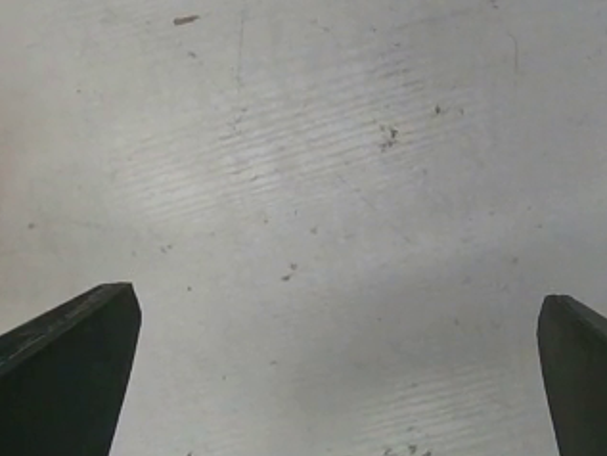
Operator: Estimate how far the spot at (x=64, y=355) lies from the spot at (x=336, y=150) in the physical scene. (Unit: cm) Number only.
Robot: 25.2
Operator: The spot at (x=131, y=416) is how far from the spot at (x=433, y=75)? (Unit: cm) Number only.
Robot: 21.9
Operator: Please tell me the depth of the spot at (x=226, y=31) as seen from the camera. (Unit: cm) Number only.
Robot: 36.2
Operator: Could you estimate how far the spot at (x=113, y=75) is from the camera? (Unit: cm) Number only.
Robot: 36.8
Operator: I'd like the distance from the camera to the spot at (x=336, y=150). (Unit: cm) Number only.
Robot: 35.8
Operator: From where this photo was taken, how far away is the spot at (x=221, y=69)? (Unit: cm) Number only.
Robot: 36.3
Operator: Depth of the spot at (x=64, y=355) from the viewer? (Unit: cm) Number only.
Robot: 11.9
